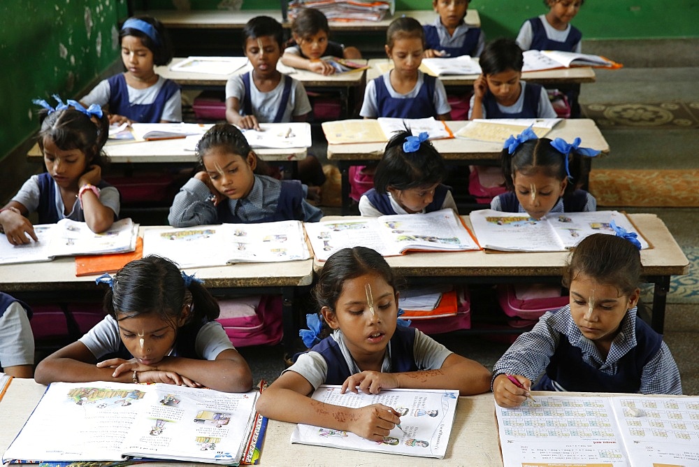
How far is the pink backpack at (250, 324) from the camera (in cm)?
235.5
